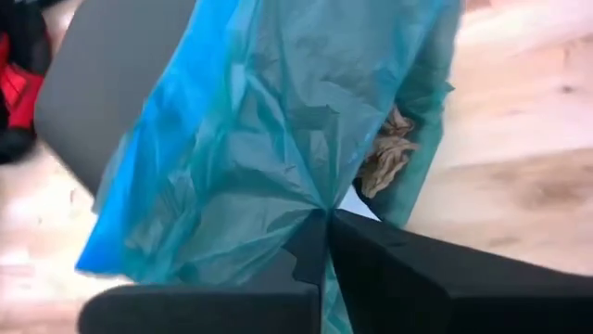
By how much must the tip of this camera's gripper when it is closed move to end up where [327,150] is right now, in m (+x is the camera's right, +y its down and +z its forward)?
(0.002, -0.026, 0.012)

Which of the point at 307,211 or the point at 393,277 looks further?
the point at 307,211

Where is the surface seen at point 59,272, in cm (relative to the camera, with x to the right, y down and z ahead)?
(-31.2, 13.5, 38.9)

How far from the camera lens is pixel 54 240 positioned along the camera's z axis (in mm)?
401

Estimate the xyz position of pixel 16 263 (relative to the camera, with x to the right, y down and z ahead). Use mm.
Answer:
(-396, 134, 418)

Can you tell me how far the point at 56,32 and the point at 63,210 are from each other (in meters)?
0.29

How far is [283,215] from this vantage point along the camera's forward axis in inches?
4.55

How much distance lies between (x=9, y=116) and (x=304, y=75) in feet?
1.65

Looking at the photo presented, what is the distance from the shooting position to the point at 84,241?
383mm

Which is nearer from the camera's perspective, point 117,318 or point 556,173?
point 117,318

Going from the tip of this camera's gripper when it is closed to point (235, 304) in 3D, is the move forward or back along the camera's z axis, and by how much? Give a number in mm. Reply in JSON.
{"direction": "back", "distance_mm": 74}

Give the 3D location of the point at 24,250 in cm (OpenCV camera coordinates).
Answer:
(-38.4, 11.4, 41.7)

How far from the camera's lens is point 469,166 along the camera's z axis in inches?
9.91

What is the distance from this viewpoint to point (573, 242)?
220 millimetres

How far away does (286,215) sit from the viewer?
115mm

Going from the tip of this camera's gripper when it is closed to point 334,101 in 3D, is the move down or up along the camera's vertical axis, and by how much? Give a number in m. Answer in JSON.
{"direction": "up", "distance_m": 0.048}

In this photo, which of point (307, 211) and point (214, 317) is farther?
point (307, 211)

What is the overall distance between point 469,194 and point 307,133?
0.19 meters

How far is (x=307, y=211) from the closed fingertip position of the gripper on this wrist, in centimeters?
0.8

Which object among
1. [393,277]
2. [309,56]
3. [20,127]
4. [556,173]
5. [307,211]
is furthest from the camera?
[20,127]

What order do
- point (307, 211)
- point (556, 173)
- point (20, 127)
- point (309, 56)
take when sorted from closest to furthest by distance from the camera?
point (307, 211), point (309, 56), point (556, 173), point (20, 127)

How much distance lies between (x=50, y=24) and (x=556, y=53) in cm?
67.2

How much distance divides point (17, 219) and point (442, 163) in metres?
0.57

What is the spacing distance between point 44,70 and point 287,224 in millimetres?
539

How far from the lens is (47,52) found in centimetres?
46.3

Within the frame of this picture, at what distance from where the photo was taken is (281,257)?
0.230ft

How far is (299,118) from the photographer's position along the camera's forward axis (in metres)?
0.13
